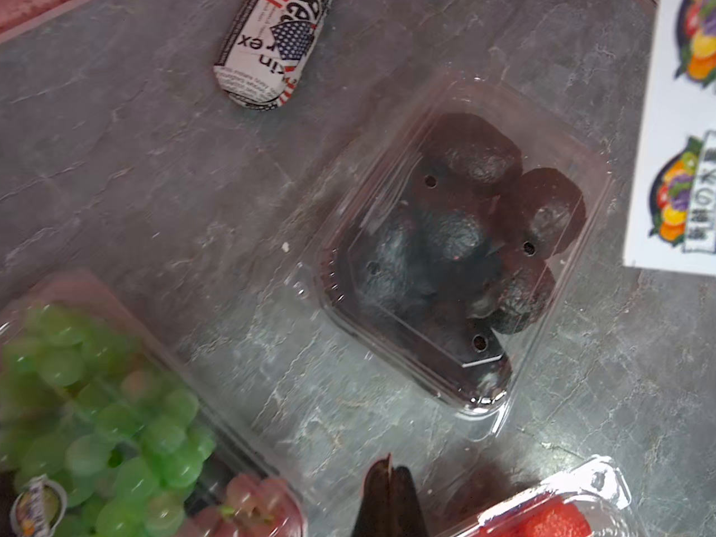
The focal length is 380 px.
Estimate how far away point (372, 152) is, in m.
0.329
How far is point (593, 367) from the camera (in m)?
0.304
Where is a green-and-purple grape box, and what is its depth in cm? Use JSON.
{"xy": [91, 451], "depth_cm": 17.8}
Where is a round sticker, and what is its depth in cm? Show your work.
Position in the image: (38, 509)
Edges: (17, 498), (59, 524)
Apparent span = √((59 − 17)² + (524 − 498)²) = 49 px
Real span ≈ 2.2 cm
Depth = focal length × real span ÷ apparent span = 380 × 2.2 ÷ 49 = 17.1 cm
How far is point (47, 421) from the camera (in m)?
0.190
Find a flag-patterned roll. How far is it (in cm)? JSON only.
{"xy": [278, 29], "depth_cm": 30.3}
